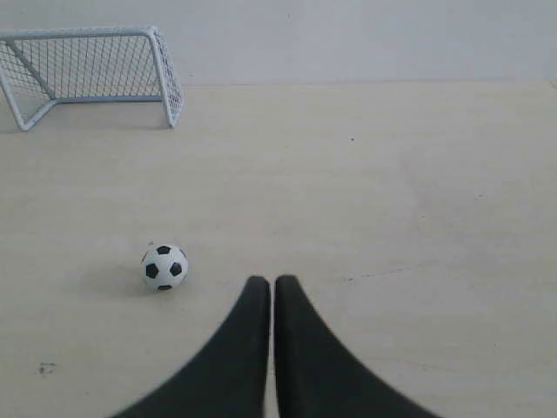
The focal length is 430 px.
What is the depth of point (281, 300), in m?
0.101
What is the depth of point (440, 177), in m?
0.455
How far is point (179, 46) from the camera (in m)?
0.651
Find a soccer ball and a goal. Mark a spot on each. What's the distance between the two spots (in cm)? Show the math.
Soccer ball: pixel (164, 266), depth: about 32.5 cm
Goal: pixel (97, 74), depth: about 66.4 cm
Gap in the image plane: about 30.4 cm
Depth gap = 66.4 - 32.5 = 33.9 cm
Distance = sqrt(gap in the image plane^2 + depth gap^2) = sqrt(30.4^2 + 33.9^2) = 45.5 cm
